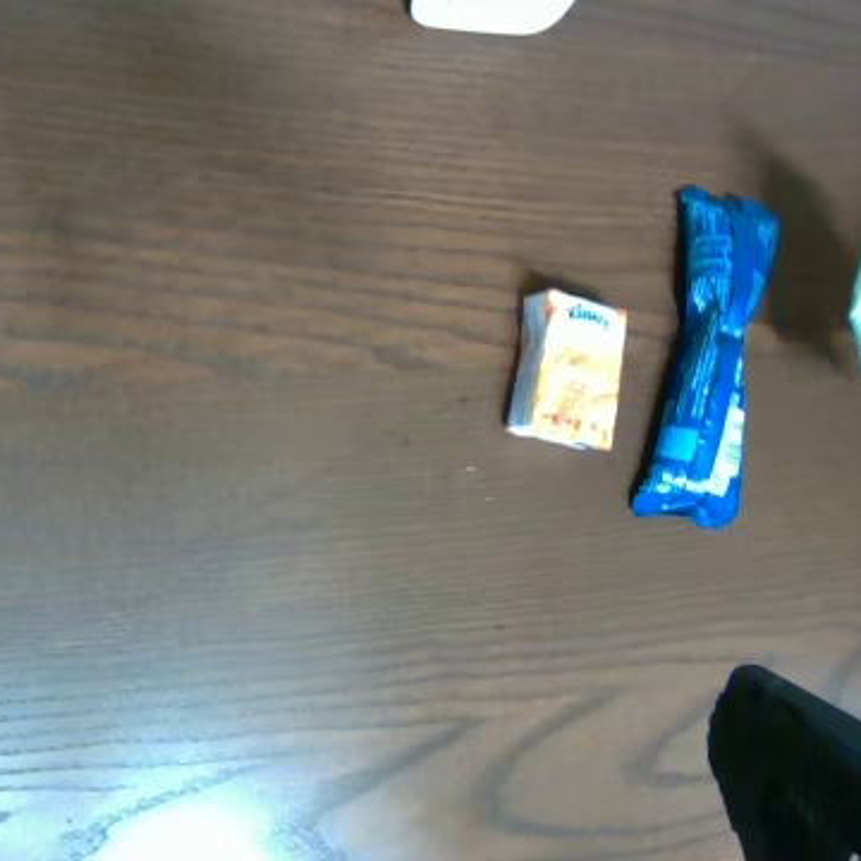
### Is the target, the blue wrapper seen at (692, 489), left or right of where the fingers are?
That's right.

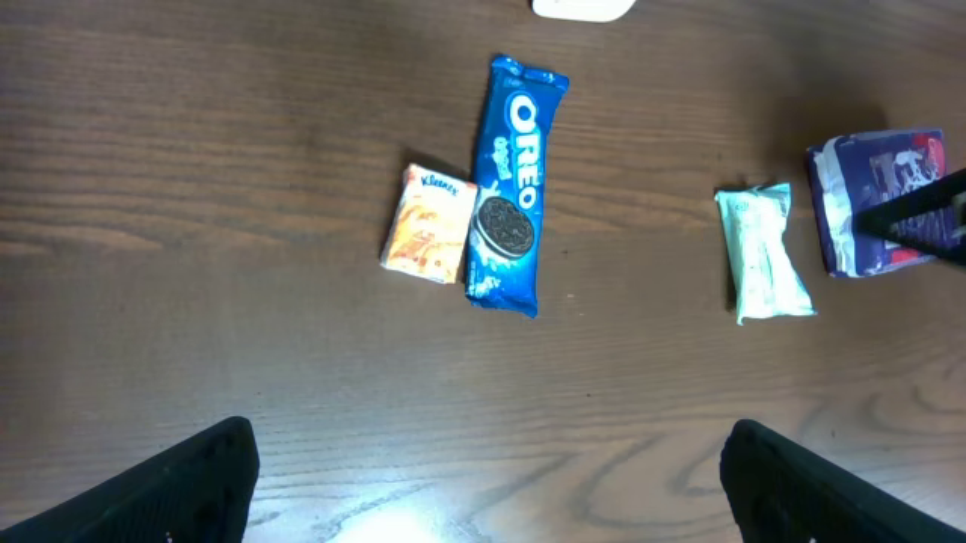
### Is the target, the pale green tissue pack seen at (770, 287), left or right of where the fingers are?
That's right.

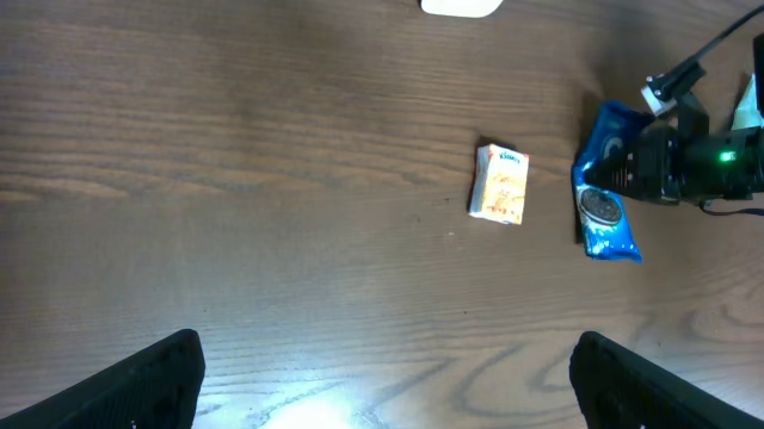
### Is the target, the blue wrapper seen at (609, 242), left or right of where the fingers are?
That's right.

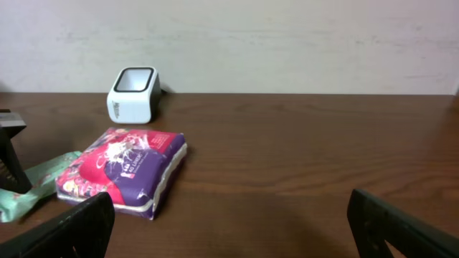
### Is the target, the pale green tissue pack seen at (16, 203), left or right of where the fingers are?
That's left.

